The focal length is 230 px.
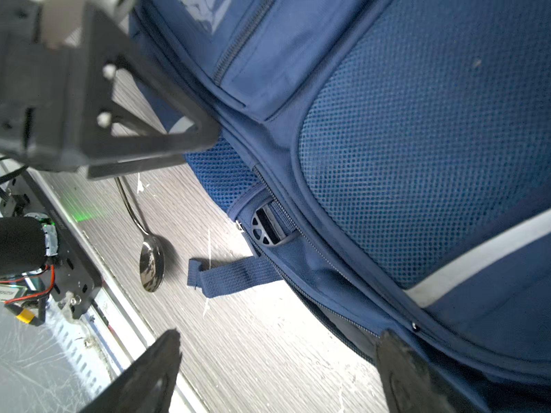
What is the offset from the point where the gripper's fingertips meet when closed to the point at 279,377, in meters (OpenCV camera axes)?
(0.002, 0.090, 0.109)

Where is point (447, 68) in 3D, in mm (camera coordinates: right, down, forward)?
(77, -57, 101)

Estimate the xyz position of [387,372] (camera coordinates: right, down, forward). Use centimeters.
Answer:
(4.1, 5.8, 8.4)

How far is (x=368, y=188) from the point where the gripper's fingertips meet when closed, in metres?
0.08

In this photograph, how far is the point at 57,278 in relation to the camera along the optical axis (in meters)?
0.29

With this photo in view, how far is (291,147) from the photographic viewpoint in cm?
13.1

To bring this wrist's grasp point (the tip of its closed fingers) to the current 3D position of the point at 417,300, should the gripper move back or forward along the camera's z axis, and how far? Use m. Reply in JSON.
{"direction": "forward", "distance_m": 0.023}

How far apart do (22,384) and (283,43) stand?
529 millimetres

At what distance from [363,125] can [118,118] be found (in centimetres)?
12.8

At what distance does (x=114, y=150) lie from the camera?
120mm

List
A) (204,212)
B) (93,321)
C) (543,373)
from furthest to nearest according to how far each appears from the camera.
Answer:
(93,321)
(204,212)
(543,373)

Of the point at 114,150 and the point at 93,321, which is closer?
the point at 114,150

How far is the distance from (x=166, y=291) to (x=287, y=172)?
0.20 m

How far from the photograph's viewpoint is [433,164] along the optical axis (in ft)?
0.34

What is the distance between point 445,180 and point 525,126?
0.03 metres

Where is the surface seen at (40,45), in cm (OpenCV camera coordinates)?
(-10.5, -6.7, 10.7)

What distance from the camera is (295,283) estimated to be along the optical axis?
0.16 meters

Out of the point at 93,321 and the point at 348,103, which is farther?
the point at 93,321

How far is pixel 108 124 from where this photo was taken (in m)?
0.12

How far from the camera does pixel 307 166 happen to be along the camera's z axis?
127 mm

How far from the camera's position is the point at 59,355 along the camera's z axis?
1.005 ft

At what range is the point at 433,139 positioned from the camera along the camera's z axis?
10.5 centimetres

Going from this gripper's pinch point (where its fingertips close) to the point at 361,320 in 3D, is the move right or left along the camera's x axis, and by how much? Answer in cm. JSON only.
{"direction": "right", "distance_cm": 5.1}

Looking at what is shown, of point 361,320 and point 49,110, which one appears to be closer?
point 49,110

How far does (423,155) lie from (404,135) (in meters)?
0.01

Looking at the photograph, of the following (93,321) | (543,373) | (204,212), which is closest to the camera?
(543,373)

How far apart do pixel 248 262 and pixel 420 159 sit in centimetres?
15.1
